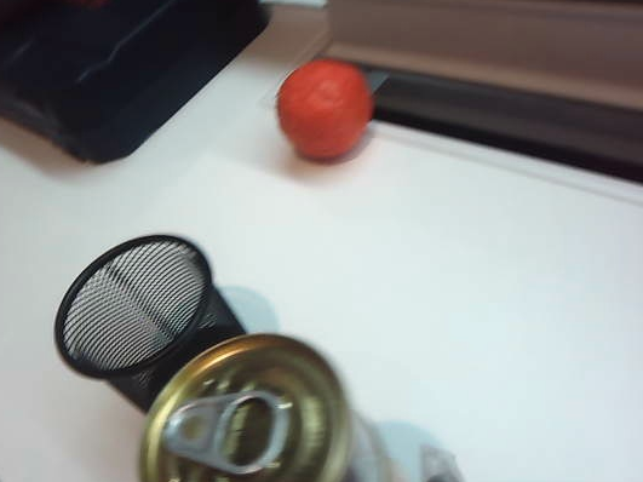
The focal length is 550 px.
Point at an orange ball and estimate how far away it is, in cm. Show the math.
Position in the image: (323, 98)
Edges: (307, 64), (343, 153)
Apparent span = √((343 - 307)² + (153 - 64)²) = 96 px
Actual span ≈ 7.1 cm
Distance = focal length · actual span / apparent span = 550 · 7.1 / 96 = 40.7 cm
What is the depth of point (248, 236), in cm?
42.7
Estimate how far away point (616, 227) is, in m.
0.33
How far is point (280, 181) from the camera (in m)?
0.45
